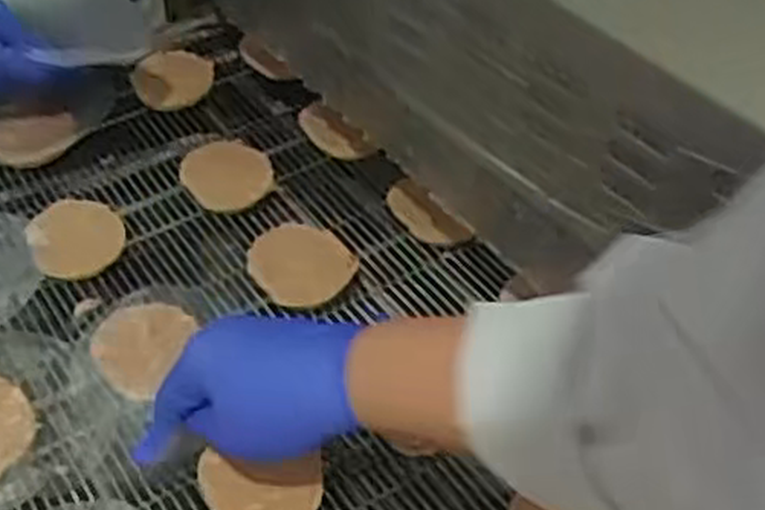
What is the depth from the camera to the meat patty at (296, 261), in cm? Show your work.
Opposite edges: (246, 266), (359, 266)
Real size parallel to the image plane ≈ 7.5 cm
Size in pixels = 359 - 246 = 113 px
Focal length ≈ 1020 px
Depth = focal length × real size / size in pixels = 1020 × 7.5 / 113 = 67.7 cm
